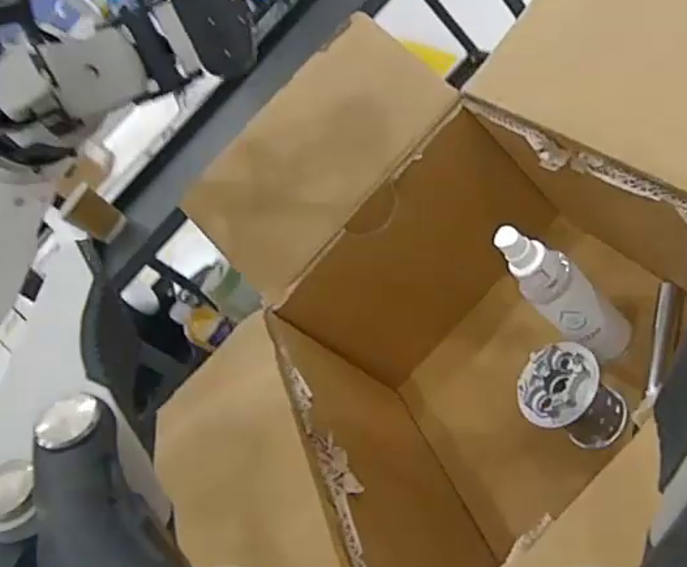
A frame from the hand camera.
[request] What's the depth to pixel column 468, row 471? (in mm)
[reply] about 477 mm
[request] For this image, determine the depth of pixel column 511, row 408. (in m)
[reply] about 0.473 m
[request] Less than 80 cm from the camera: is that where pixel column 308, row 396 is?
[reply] yep
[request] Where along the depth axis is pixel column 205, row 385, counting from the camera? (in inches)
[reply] about 19.5 in
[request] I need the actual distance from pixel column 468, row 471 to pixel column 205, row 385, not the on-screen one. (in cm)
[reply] about 19.9 cm
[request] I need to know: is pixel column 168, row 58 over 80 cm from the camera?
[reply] nope
